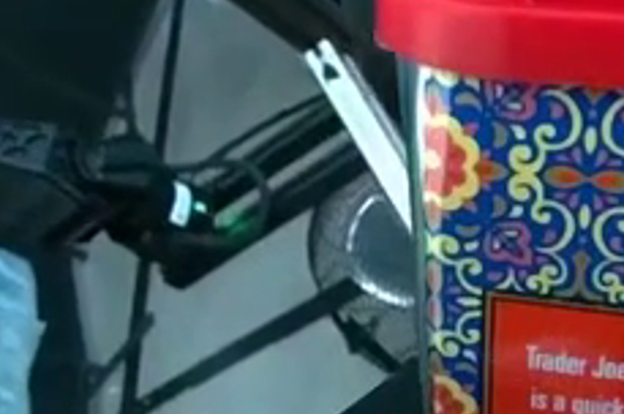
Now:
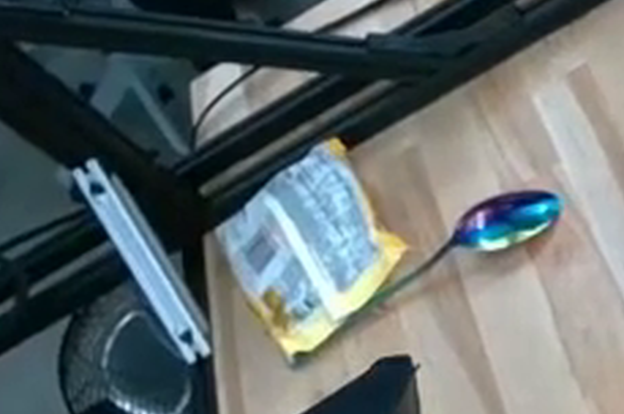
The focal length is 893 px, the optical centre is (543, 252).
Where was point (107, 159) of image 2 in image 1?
[341, 40]
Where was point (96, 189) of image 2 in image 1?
[329, 71]
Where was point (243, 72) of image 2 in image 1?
out of view
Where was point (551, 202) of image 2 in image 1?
out of view
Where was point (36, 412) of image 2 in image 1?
[293, 285]
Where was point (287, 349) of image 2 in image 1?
hidden
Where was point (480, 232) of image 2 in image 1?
out of view
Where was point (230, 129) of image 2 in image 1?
hidden
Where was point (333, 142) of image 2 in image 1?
hidden
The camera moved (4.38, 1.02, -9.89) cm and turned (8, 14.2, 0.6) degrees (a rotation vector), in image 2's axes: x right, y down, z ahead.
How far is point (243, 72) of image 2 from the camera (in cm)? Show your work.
In image 1: out of view, so can't triangulate
Depth by eye ≈ 75.9 cm
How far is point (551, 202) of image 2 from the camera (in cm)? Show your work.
In image 1: out of view, so can't triangulate
Depth by eye ≈ 54.9 cm
